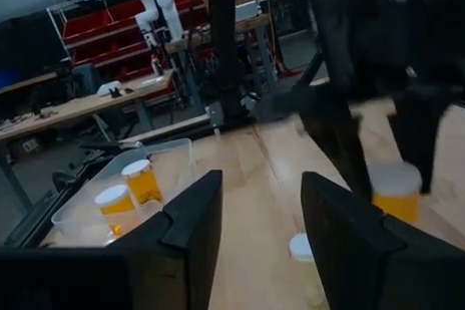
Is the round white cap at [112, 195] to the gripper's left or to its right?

left

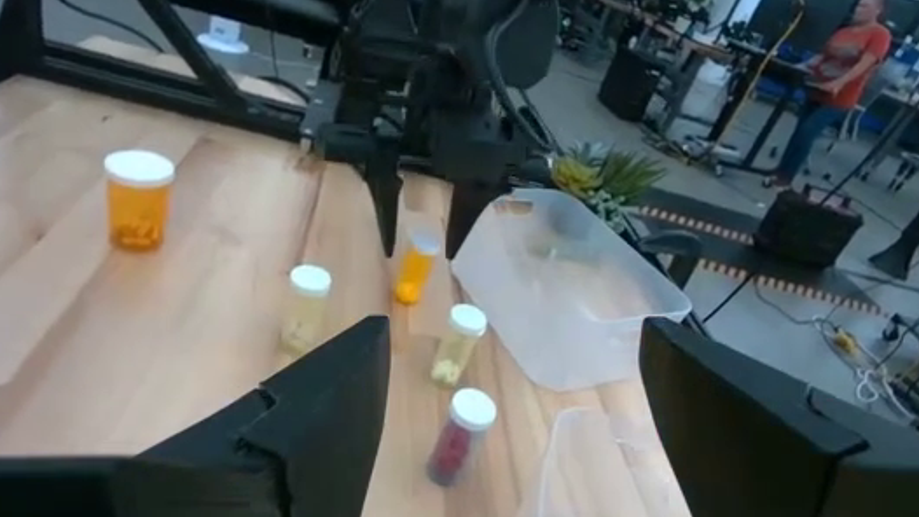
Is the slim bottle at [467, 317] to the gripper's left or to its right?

left

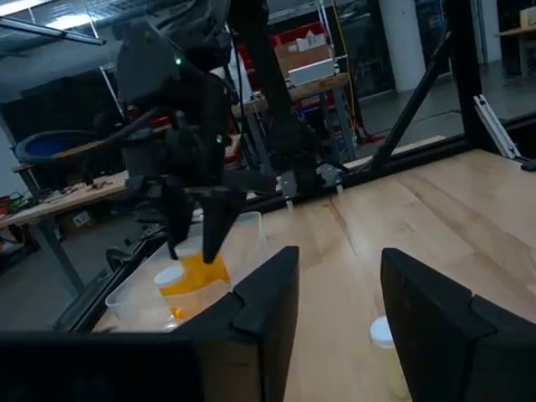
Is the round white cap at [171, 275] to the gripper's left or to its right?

left

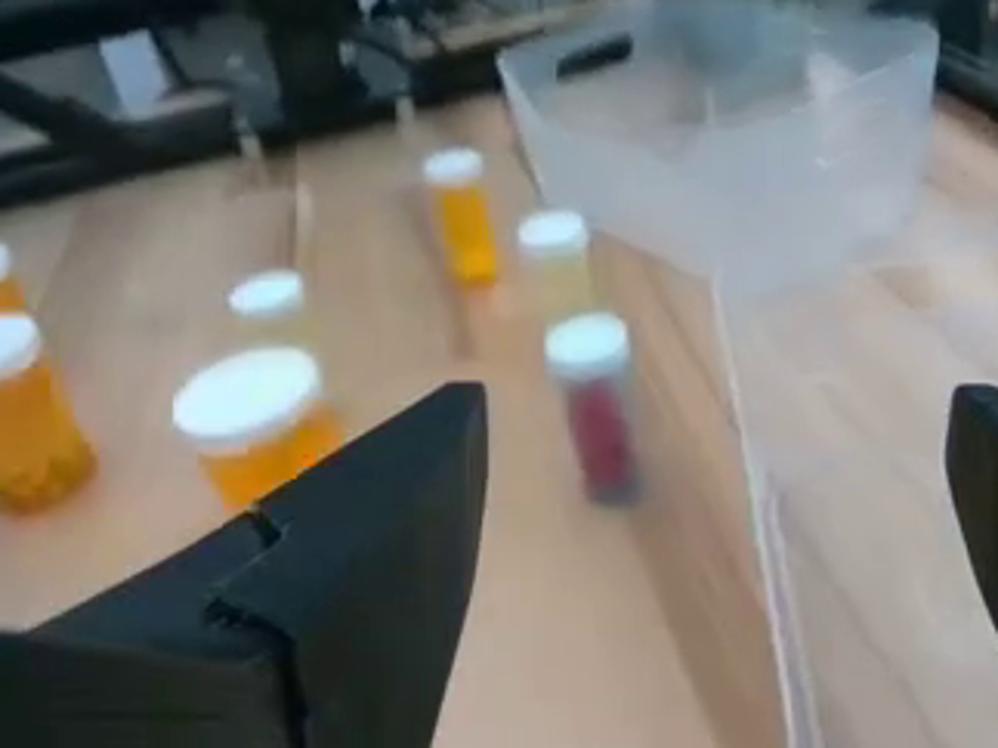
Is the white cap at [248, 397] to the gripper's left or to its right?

left

